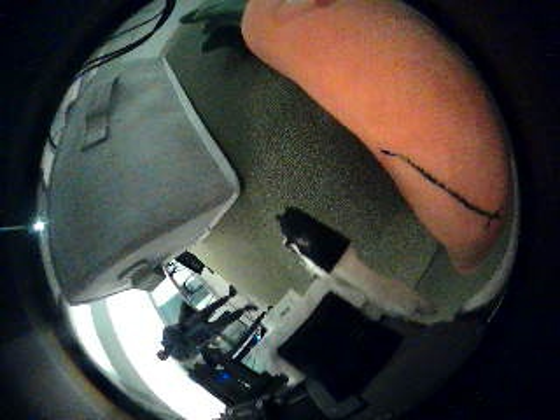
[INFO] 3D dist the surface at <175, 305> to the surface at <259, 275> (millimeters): 6192
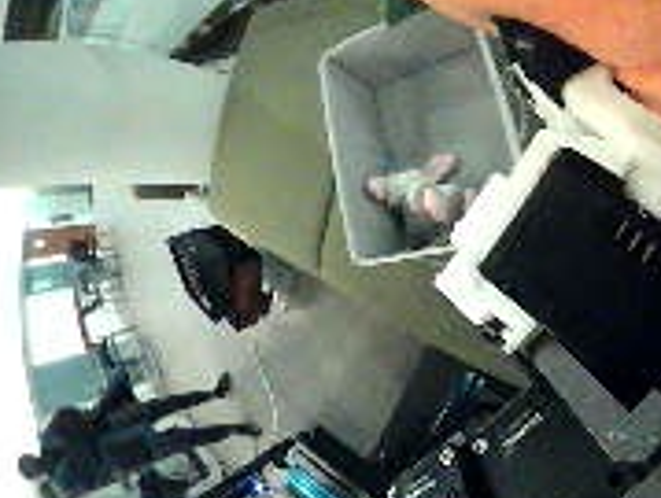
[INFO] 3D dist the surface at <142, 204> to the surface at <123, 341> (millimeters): 2689
